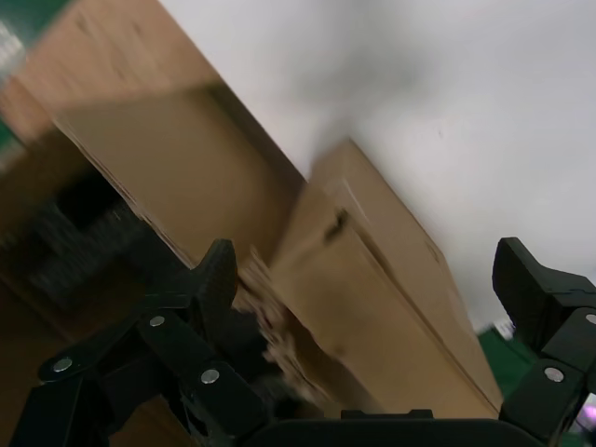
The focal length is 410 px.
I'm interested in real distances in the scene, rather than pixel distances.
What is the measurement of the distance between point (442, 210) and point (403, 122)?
0.388 feet

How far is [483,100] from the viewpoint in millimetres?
403

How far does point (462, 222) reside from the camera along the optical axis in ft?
1.54

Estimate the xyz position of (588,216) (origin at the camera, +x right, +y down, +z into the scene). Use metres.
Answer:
(0.353, -0.009, 0.463)

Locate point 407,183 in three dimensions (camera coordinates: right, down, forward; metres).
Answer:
(0.123, -0.044, 0.448)

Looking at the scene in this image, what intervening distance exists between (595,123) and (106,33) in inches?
19.73

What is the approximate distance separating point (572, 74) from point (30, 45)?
531mm

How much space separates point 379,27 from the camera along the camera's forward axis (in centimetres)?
37.7

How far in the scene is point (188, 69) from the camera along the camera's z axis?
0.40 meters

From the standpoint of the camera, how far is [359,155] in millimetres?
414

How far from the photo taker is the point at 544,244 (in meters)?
0.48

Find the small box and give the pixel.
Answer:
(374, 307)

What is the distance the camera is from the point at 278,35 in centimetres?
38.5

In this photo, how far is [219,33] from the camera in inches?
15.22

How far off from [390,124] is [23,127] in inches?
14.80
